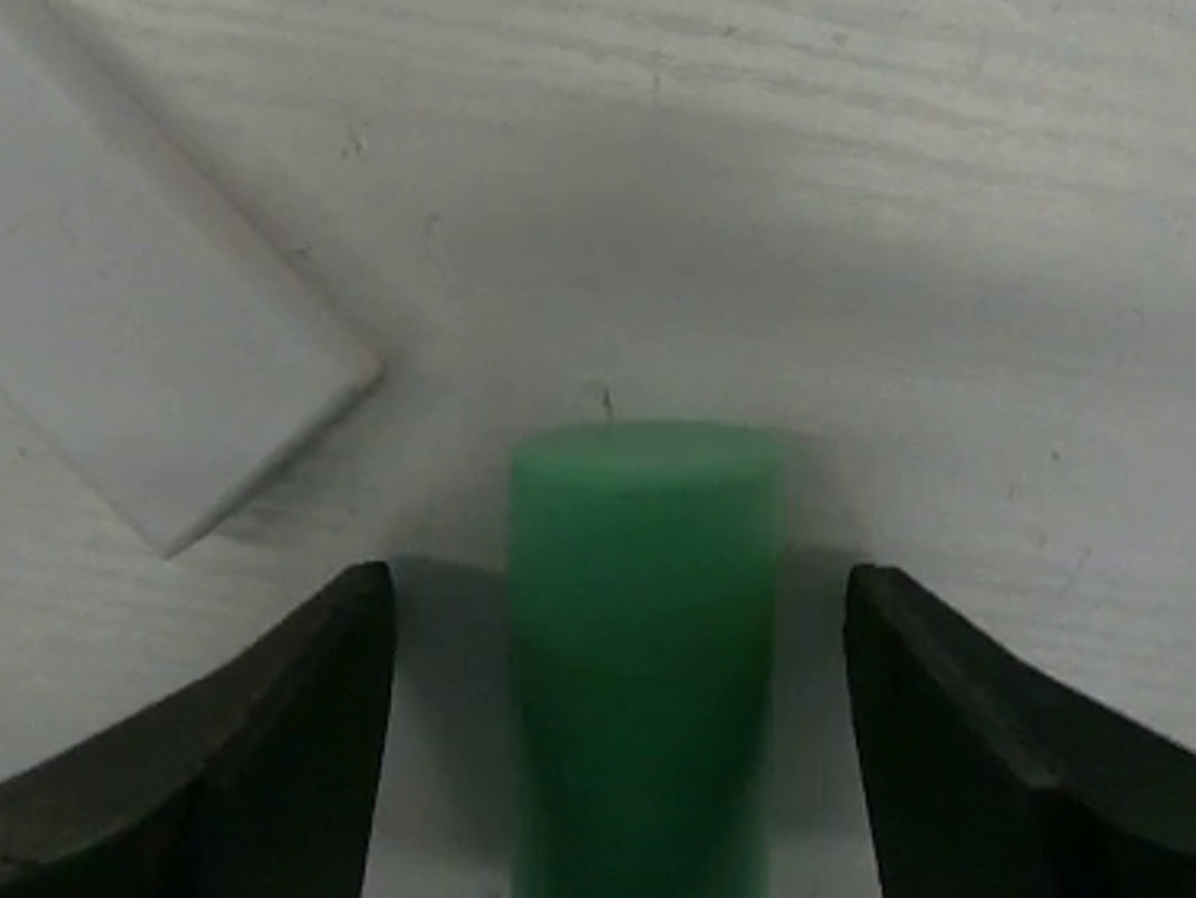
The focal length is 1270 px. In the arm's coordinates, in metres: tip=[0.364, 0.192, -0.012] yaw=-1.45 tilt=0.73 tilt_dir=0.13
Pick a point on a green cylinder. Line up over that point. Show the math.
Green cylinder: pixel (639, 524)
Where the gripper would land: (629, 569)
Gap right in the image ≈ 0.001 m
Gap up in the image ≈ 0.012 m
Image right, in the arm's axes = (cos(yaw), sin(yaw)) = (cos(-1.45), sin(-1.45)) = (0.121, -0.993)
Image up, in the arm's axes = (-sin(yaw), cos(yaw)) = (0.993, 0.121)
Move = gap right * image right + gap up * image up = 0.001 * (0.121, -0.993) + 0.012 * (0.993, 0.121) = (0.012, 0.000) m
New position = tip + move = (0.364, 0.192) + (0.012, 0.000) = (0.376, 0.192) m
Length of the move = sqrt(0.012^2 + 0.000^2) = 0.012 m
Lined up before the move (within 0.02 m)? 0.012 < 0.02, so yes
